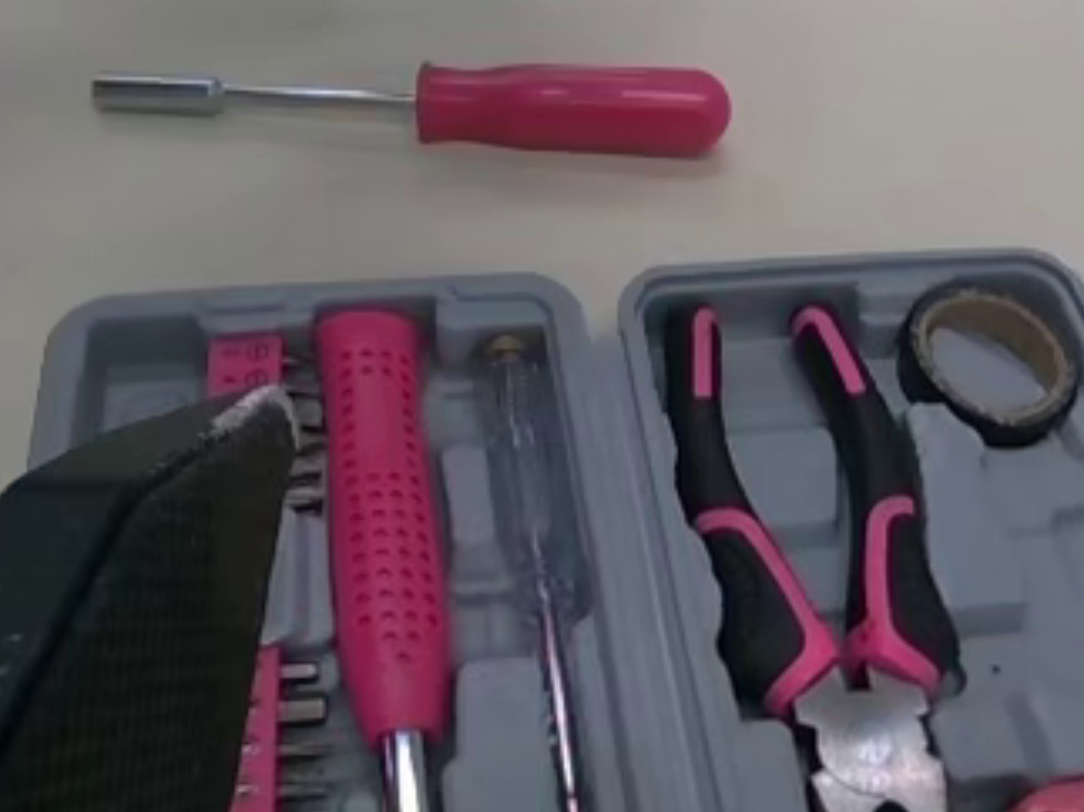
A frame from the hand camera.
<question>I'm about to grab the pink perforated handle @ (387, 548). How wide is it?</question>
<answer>Just about 21 millimeters.</answer>
